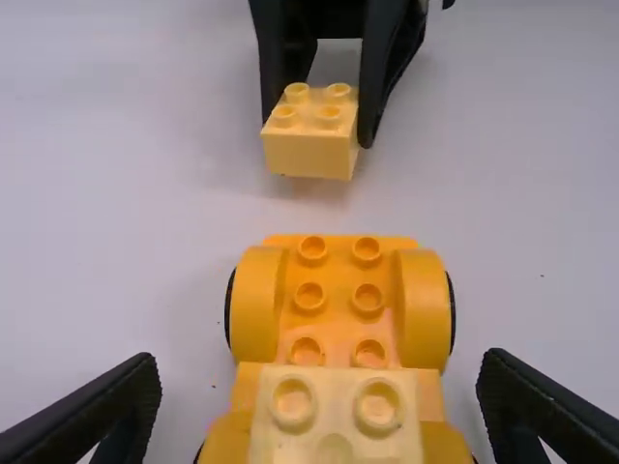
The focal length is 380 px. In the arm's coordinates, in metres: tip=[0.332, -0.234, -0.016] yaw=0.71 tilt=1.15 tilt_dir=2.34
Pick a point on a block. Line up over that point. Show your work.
Block: pixel (308, 134)
Going straight down, the gripper lands at: (319, 372)
Error right in the picture ~ -0.002 m
Error up in the picture ~ 0.079 m
Picture right, in the arm's axes = (cos(yaw), sin(yaw)) = (cos(0.71), sin(0.71)) = (0.758, 0.652)
Picture up, in the arm's axes = (-sin(yaw), cos(yaw)) = (-0.652, 0.758)
Move = error right * picture right + error up * picture up = -0.002 * (0.758, 0.652) + 0.079 * (-0.652, 0.758) = (-0.053, 0.059) m
New position = tip + move = (0.332, -0.234) + (-0.053, 0.059) = (0.279, -0.175) m
Length of the move = sqrt((-0.053)**2 + 0.059**2) = 0.079 m
Lined up before the move (within 0.02 m)? 0.079 >= 0.02, so no
